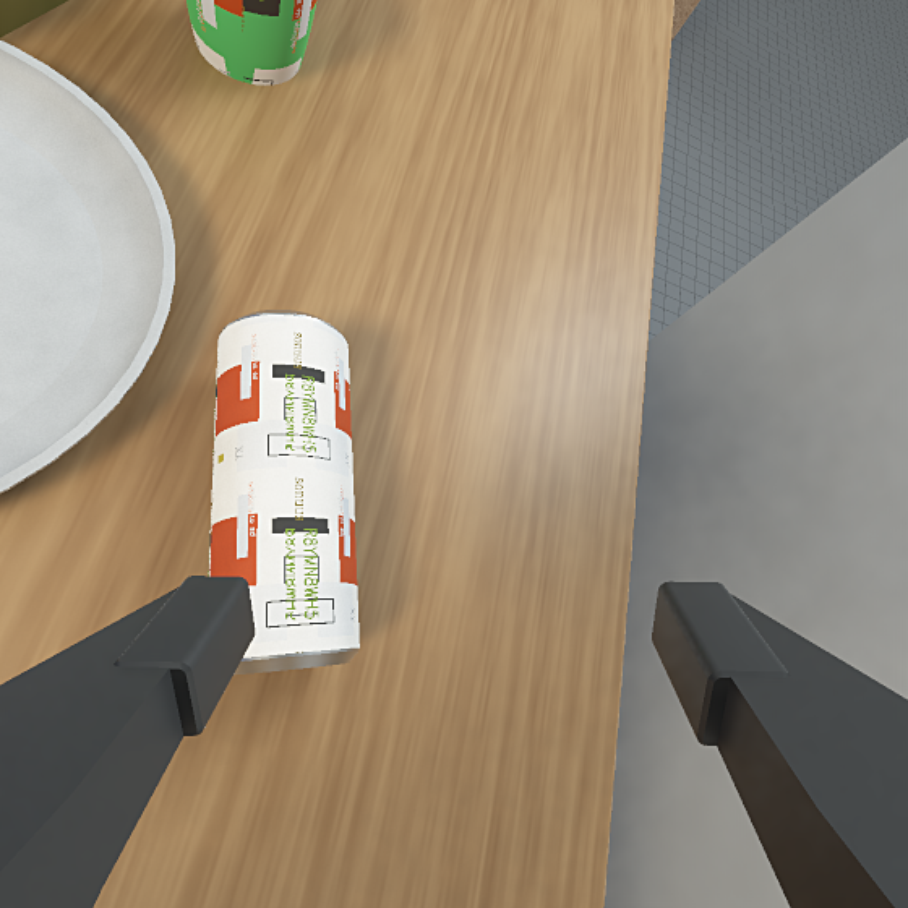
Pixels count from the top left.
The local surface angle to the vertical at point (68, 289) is 90 degrees.
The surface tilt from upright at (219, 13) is 4 degrees.
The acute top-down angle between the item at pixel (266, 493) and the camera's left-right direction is 84 degrees.
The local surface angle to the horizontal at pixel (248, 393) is 33 degrees.
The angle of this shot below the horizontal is 63 degrees.
